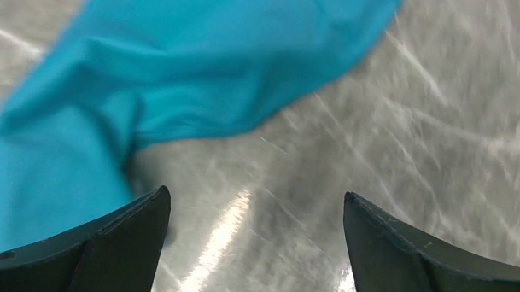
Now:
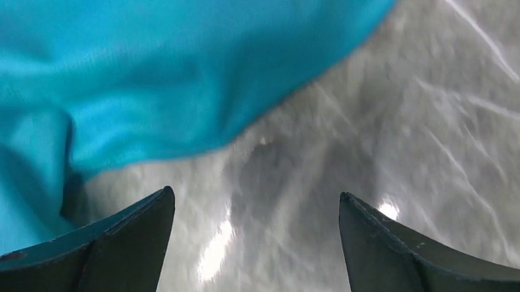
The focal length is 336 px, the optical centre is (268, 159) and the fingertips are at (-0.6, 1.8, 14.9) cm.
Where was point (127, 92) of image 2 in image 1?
[195, 81]
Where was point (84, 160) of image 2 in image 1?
[148, 130]
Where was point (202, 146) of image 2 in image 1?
[235, 128]
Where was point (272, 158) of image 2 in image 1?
[282, 143]
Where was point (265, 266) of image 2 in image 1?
[270, 223]
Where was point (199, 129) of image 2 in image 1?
[237, 114]
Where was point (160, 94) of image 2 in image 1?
[217, 85]
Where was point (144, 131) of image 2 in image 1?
[198, 111]
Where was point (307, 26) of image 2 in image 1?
[315, 53]
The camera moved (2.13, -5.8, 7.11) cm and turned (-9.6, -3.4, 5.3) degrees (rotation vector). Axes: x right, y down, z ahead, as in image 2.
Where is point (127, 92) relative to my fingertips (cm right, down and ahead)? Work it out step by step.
Match in image 1: (195, 81)
Lens distortion: small
With the camera's turn undone = (195, 81) rotated by (9.6, 3.4, -5.3) degrees = (203, 27)
Disparity in x = 203 - 127 = 76 px
Pixels from centre = 203 - 268 = -65 px
Depth = (focal length × move right - pixels from centre × move ahead) / disparity = (336 × 2.13 - (-65) × 7.11) / 76 = (715.68 - (-462.15)) / 76 = 1177.83 / 76 = 15.5 cm
Right of the camera = (x - centre x) × depth / focal length = (127 - 268) × 15.5 / 336 = -6.5 cm
Down from the camera = (y - centre y) × depth / focal length = (92 - 159) × 15.5 / 336 = -3.1 cm
Offset = (right, down, depth) - fingertips = (-6.5, -3.1, 15.5) - (-0.6, 1.8, 14.9) = (-5.9, -4.9, 0.6) cm
Is that point where the fingertips would close? no
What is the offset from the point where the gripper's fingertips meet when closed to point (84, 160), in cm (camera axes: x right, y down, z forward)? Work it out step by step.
Match in image 1: (148, 130)
Lens distortion: small
With the camera's turn undone = (148, 130) rotated by (9.6, 3.4, -5.3) degrees = (162, 84)
Disparity in x = 162 - 84 = 78 px
Pixels from centre = 162 - 268 = -106 px
Depth = (focal length × move right - pixels from centre × move ahead) / disparity = (336 × 2.13 - (-106) × 7.11) / 78 = (715.68 - (-753.66)) / 78 = 1469.34 / 78 = 18.8 cm
Right of the camera = (x - centre x) × depth / focal length = (84 - 268) × 18.8 / 336 = -10.3 cm
Down from the camera = (y - centre y) × depth / focal length = (160 - 159) × 18.8 / 336 = 0.1 cm
Offset = (right, down, depth) - fingertips = (-10.3, 0.1, 18.8) - (-0.6, 1.8, 14.9) = (-9.7, -1.7, 3.9) cm
Is that point where the fingertips would close? no
